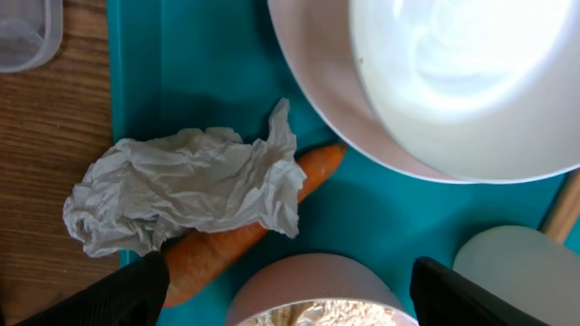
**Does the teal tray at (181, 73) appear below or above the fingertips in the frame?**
In the frame, the teal tray at (181, 73) is above the fingertips.

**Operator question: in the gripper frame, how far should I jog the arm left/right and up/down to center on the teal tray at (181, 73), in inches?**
Move 1.9 inches left and 2.0 inches up.

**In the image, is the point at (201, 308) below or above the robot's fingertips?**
The point at (201, 308) appears below the robot's fingertips in the image.

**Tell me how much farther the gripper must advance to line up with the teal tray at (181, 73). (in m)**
The teal tray at (181, 73): 0.067 metres.

